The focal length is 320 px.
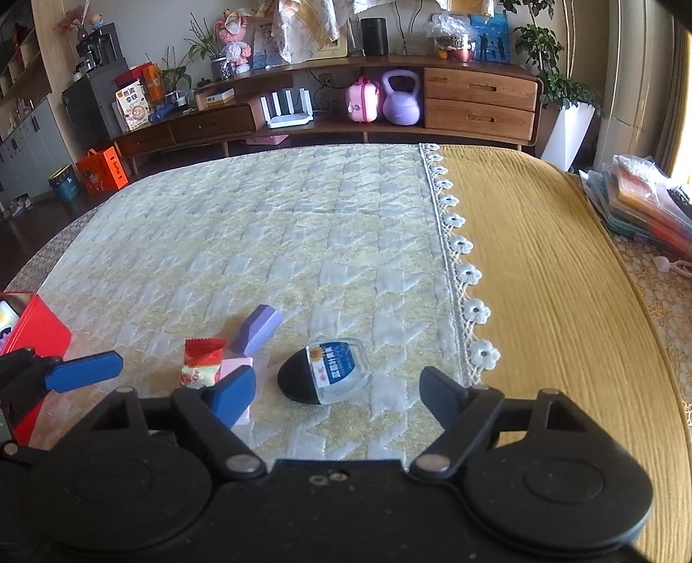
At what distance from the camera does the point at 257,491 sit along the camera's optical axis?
0.158ft

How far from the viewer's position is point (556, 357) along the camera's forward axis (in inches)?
6.89

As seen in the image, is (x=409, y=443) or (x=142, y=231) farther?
(x=142, y=231)

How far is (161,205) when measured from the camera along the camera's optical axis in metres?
0.38

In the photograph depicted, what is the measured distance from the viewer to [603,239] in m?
0.24

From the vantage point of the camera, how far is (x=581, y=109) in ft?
3.07

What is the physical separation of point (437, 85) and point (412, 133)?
289 mm

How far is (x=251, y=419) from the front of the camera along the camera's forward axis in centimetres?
17.6

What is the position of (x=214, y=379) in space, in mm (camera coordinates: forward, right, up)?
(170, -72, -48)

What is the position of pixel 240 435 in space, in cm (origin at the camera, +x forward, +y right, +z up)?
(16.9, -5.8, -8.1)

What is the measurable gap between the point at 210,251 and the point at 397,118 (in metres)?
1.30

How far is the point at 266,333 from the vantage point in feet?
0.67

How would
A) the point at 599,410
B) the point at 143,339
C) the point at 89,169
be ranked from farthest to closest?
the point at 89,169, the point at 143,339, the point at 599,410

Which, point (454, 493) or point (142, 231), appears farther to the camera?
point (142, 231)

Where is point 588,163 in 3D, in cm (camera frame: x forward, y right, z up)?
(120.0, 129.8, 69.0)

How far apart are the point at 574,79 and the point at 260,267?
1616 millimetres

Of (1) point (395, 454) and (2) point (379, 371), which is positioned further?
(2) point (379, 371)

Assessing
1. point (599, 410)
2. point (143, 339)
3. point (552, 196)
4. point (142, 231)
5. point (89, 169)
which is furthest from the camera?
point (89, 169)

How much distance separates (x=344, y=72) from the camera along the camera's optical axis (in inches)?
56.74

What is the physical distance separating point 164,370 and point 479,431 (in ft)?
0.70

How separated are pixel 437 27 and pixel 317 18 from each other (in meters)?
0.58

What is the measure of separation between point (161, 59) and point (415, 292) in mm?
2366

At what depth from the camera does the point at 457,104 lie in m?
1.14
